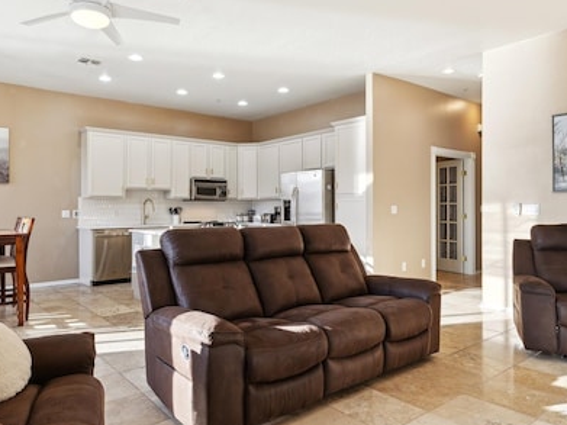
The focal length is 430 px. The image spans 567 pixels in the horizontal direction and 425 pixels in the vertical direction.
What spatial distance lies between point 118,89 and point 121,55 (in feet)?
4.75

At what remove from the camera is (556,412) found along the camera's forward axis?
8.31ft

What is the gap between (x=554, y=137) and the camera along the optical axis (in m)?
4.42

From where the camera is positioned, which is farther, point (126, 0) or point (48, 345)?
point (126, 0)

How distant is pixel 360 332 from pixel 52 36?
397cm

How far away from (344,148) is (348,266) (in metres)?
2.77

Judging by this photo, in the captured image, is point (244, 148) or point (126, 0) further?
point (244, 148)

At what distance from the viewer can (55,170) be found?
5963 mm

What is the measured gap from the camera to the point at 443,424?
236cm

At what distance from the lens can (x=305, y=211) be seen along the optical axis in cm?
650

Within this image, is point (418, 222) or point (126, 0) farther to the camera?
point (418, 222)

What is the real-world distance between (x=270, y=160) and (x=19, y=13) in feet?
15.1

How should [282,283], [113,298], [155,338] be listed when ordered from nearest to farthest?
[155,338], [282,283], [113,298]

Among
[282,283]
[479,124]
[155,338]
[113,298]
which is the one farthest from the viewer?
[479,124]

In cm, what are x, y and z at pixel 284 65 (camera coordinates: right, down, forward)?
(0, -182, 523)

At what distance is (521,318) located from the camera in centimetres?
351

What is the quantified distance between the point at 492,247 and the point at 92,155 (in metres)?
5.37

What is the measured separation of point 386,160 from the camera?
563 cm

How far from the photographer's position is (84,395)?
1.54 metres

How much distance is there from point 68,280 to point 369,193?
4475mm

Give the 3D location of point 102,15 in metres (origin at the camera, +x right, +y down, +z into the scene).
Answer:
(-1.32, -1.43, 2.95)

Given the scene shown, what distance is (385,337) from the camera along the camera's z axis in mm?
2871

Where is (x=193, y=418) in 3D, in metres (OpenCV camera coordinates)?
(-0.45, 1.01, 2.08)
